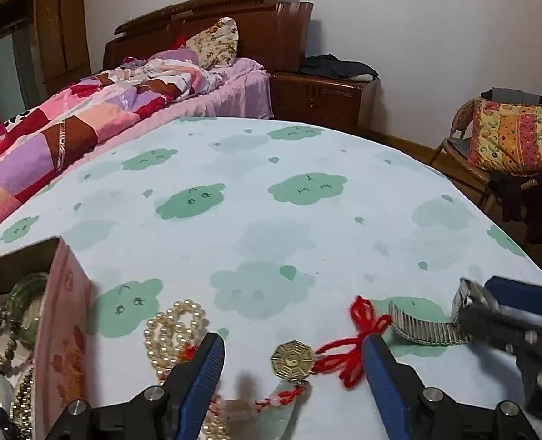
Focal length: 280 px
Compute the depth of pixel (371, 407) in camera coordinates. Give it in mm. Looks like 108 mm.
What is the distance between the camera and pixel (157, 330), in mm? Close to 144 mm.
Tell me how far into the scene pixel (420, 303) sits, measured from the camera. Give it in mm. Its depth is about 152 mm.
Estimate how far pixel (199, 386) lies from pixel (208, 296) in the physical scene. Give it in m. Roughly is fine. Looks like 0.09 m.
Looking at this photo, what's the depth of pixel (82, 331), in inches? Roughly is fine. Estimated at 6 in.
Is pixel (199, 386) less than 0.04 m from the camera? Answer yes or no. no
